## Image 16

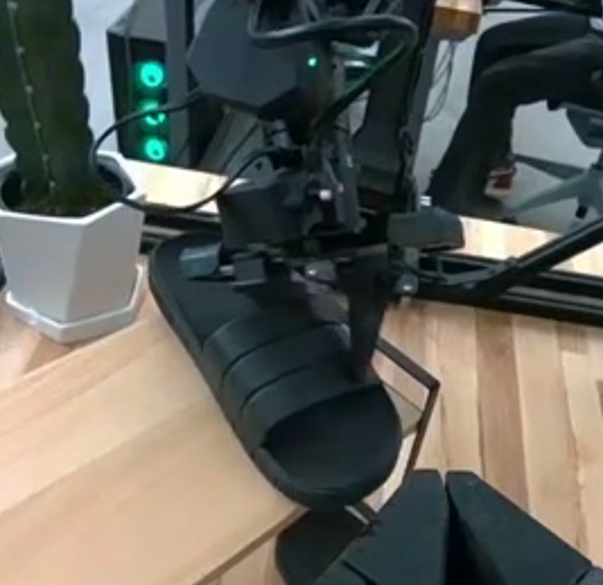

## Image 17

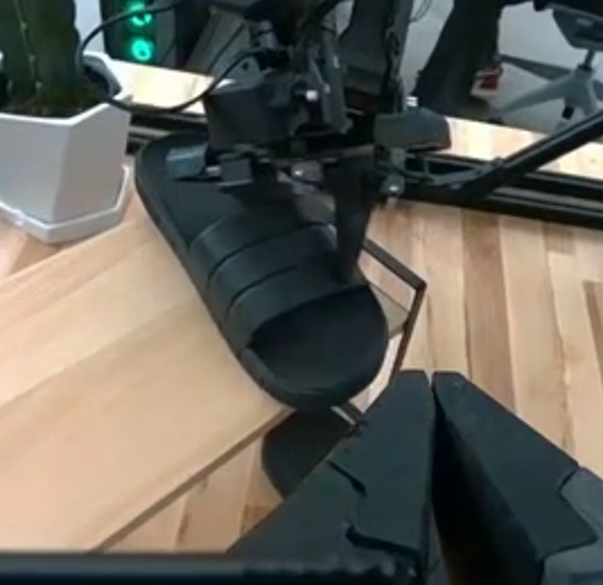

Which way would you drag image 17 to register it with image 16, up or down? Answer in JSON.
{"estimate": "down"}
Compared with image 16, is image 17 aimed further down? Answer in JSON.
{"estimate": "yes"}
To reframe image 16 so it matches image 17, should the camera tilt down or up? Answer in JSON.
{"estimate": "down"}
